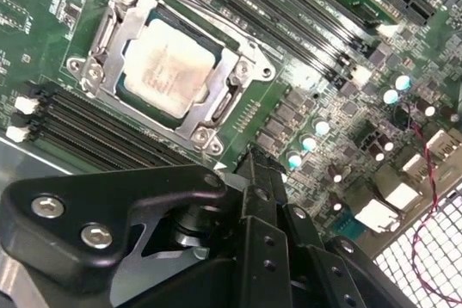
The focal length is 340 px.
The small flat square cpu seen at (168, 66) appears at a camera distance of 18cm.
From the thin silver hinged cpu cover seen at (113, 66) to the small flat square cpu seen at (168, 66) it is 3cm.
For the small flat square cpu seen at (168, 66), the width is 5cm.
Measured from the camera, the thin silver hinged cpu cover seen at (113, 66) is 19cm away.
